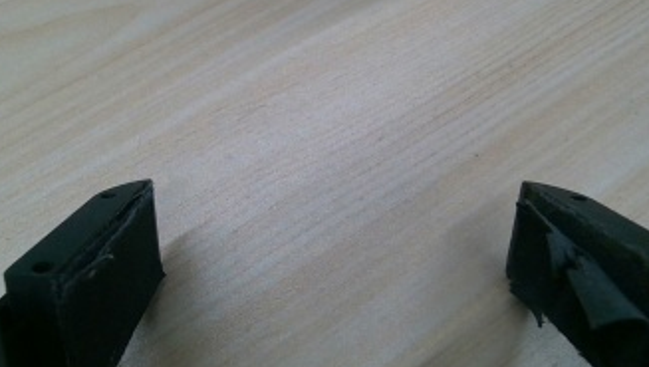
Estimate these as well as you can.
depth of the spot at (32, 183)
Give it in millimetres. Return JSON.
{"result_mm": 107}

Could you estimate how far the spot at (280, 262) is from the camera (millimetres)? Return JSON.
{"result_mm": 101}

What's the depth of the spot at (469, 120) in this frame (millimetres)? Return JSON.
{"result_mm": 123}

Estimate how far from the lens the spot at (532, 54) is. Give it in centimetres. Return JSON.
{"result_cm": 13.6}

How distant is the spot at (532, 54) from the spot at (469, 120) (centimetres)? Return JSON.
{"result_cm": 3.5}

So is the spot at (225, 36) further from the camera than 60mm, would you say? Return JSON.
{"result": true}

